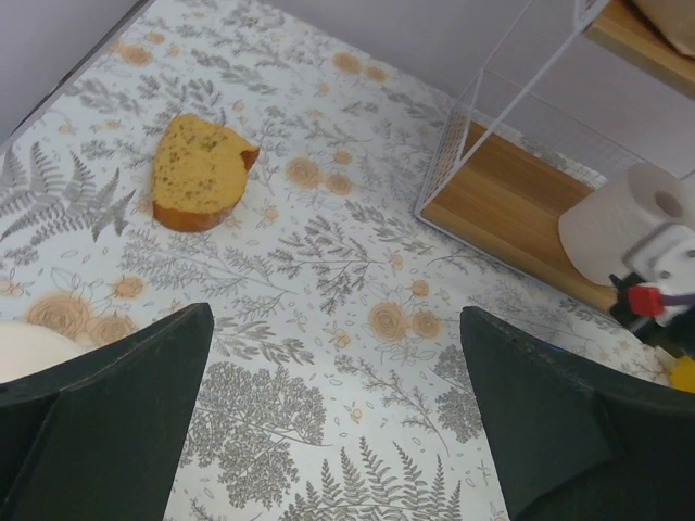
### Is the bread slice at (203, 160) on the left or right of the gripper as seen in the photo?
My answer: left.

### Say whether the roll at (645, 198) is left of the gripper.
No

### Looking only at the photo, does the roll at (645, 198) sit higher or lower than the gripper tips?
The roll at (645, 198) is higher in the photo.

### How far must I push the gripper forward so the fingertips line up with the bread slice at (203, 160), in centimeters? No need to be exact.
Something like 25 centimeters.

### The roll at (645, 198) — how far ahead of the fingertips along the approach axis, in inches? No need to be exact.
Approximately 10 inches.

